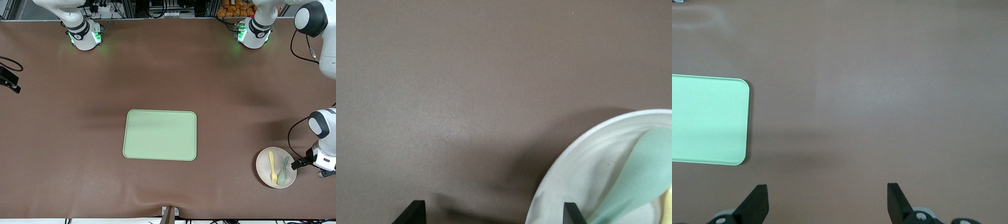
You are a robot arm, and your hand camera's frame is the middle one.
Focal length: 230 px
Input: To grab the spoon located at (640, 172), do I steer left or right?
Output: Right.
